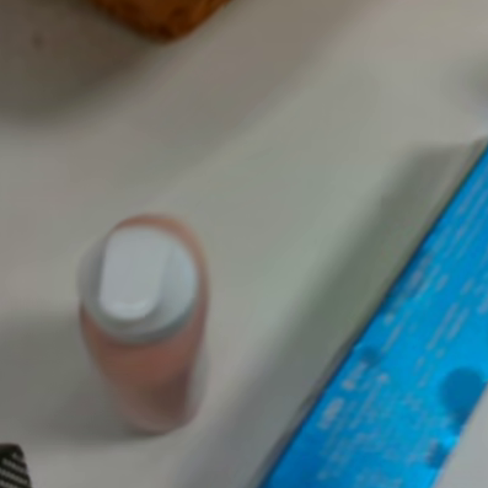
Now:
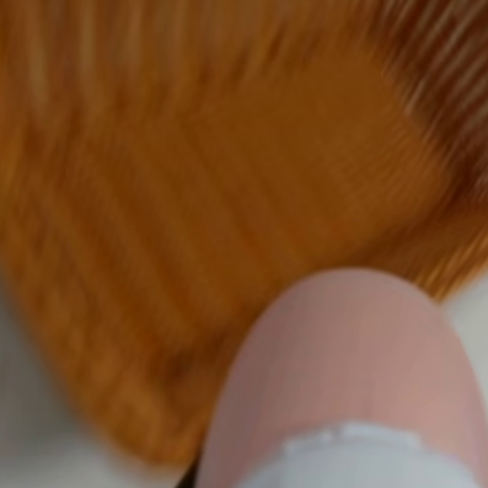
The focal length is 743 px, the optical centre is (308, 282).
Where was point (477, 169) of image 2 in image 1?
out of view
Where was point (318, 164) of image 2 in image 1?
out of view
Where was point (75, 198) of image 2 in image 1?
out of view
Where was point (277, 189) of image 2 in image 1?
out of view
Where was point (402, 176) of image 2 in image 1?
out of view
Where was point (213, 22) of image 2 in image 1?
out of view
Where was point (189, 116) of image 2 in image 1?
out of view
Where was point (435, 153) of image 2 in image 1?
out of view
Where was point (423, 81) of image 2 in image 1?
out of view
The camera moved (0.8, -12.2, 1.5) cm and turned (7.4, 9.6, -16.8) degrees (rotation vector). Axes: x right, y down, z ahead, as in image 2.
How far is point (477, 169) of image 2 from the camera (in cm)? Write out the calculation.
Same point in image 1: out of view, so can't triangulate
Estimated depth ≈ 41.5 cm
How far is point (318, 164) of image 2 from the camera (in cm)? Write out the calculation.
Same point in image 1: out of view, so can't triangulate
Estimated depth ≈ 39.0 cm
